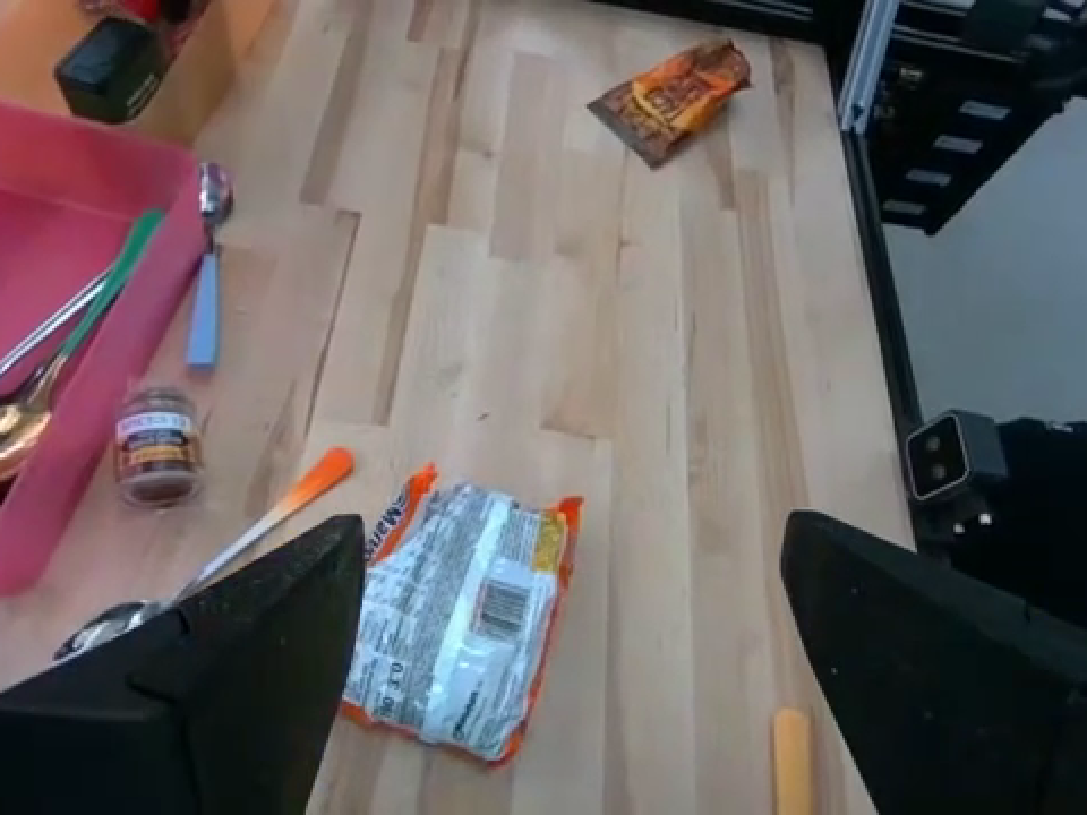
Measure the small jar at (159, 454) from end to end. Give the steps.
Actual size ≈ 6.0 cm
Edge pixels: (159, 388), (159, 505)
Apparent size = 505 - 388 = 117 px
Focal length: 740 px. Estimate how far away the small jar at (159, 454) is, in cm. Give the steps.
Distance = focal length · actual size / apparent size = 740 · 6.0 / 117 = 37.9 cm
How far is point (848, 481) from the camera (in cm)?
44.8
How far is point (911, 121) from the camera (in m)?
0.708
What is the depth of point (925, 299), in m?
1.645
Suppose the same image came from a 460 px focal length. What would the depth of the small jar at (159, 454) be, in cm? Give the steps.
Distance = focal length · actual size / apparent size = 460 · 6.0 / 117 = 23.6 cm
